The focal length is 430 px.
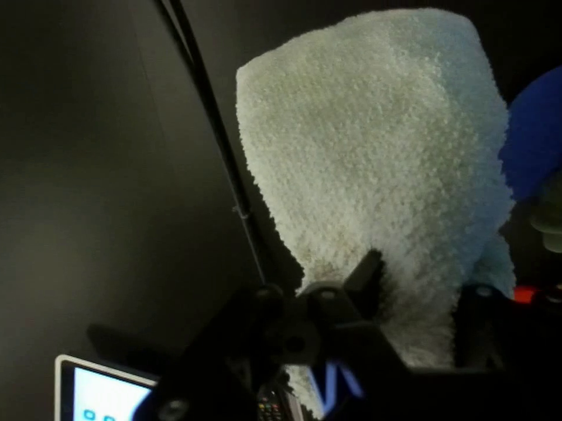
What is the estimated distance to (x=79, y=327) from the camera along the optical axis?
2.174ft

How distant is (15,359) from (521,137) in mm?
839

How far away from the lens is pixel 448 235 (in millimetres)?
132

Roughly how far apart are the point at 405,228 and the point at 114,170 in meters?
0.408

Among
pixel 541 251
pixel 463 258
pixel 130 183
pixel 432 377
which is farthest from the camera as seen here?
pixel 130 183

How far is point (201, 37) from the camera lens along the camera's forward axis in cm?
37.1

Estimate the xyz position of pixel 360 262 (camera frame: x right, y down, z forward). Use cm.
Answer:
(2.7, 1.7, 14.2)

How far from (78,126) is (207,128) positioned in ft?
0.477

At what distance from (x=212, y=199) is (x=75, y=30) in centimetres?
19.5

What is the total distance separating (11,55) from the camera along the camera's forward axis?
43.9 centimetres

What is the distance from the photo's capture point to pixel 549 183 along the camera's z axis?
12.81 inches

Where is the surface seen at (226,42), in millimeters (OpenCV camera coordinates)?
(-45, -141, 367)

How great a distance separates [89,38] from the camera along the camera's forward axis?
1.324ft

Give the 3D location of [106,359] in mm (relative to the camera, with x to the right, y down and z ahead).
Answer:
(-267, 231, 688)

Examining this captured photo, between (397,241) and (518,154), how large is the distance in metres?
0.248

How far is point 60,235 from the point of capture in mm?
561

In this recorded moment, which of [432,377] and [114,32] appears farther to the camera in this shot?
[114,32]

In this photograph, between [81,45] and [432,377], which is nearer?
[432,377]

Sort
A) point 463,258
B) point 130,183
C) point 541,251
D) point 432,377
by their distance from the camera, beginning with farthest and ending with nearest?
point 130,183 → point 541,251 → point 463,258 → point 432,377

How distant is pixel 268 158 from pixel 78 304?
0.563 metres

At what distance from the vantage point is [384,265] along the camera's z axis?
5.50 inches

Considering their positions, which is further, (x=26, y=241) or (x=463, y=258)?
(x=26, y=241)

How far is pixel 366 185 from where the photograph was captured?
0.486 feet
